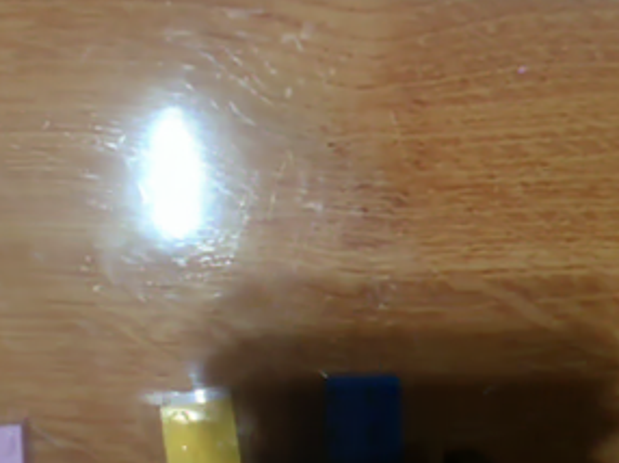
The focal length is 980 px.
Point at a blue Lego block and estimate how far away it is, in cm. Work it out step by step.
Position in the image: (366, 394)
Edges: (327, 458), (400, 455)
Size in pixels = sqrt((400 - 327)**2 + (458 - 455)**2) = 73 px
Physical size ~ 1.6 cm
Depth = focal length * physical size / size in pixels = 980 * 1.6 / 73 = 21.5 cm
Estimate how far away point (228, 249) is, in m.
0.223
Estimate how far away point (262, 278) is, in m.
0.223
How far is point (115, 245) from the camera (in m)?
0.223
